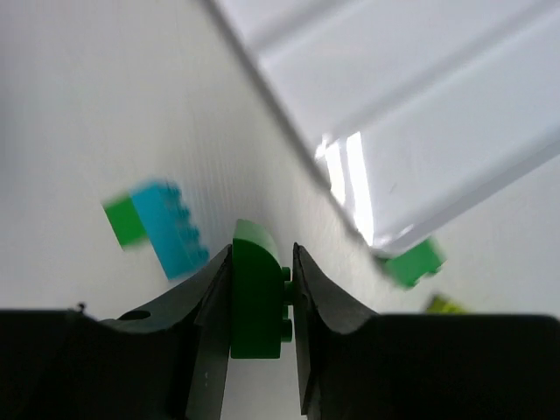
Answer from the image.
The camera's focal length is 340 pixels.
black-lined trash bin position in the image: Not visible
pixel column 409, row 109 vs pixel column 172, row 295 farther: Pixel column 409, row 109
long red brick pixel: Not found
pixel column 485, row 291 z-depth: 24 cm
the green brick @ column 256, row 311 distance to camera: 12 cm
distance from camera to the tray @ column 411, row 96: 24 cm
